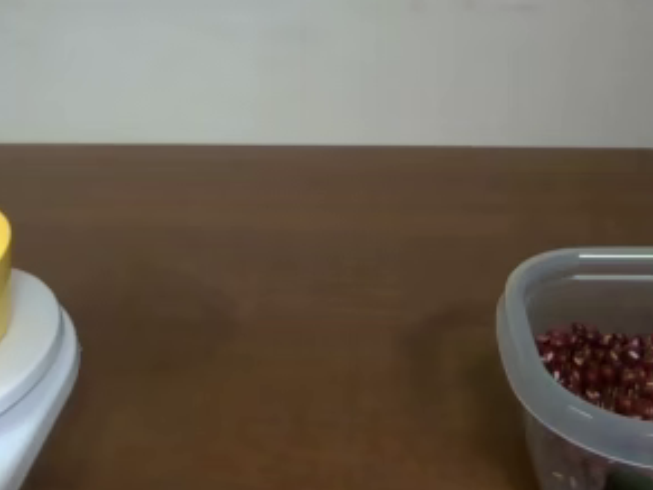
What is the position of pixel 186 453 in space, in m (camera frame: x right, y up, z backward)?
(-0.064, -0.095, -0.327)

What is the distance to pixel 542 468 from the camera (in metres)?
0.293

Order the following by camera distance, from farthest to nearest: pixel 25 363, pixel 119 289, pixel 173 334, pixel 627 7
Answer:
1. pixel 627 7
2. pixel 119 289
3. pixel 173 334
4. pixel 25 363

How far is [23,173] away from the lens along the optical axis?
59.4 centimetres

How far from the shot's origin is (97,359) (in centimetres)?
38.3

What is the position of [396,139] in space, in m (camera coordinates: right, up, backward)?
(0.057, 0.089, -0.621)

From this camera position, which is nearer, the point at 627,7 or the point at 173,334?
the point at 173,334

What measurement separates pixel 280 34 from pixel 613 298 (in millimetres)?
355

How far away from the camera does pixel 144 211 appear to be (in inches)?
20.85

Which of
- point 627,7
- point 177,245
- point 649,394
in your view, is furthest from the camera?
point 627,7

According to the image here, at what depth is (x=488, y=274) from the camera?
1.485 feet

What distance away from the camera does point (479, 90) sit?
1.949 ft

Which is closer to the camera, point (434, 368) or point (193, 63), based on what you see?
point (434, 368)

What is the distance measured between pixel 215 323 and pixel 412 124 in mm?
281

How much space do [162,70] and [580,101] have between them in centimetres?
34.0

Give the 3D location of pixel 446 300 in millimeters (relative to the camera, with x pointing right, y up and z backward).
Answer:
(67, -32, -430)

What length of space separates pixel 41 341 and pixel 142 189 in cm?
24.3

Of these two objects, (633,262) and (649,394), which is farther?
(633,262)

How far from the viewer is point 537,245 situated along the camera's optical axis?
0.481 meters

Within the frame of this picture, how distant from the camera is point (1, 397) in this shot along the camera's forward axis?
1.002 feet

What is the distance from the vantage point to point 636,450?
23.8 centimetres

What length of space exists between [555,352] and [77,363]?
22.6 centimetres

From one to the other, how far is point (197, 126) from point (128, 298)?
236 millimetres
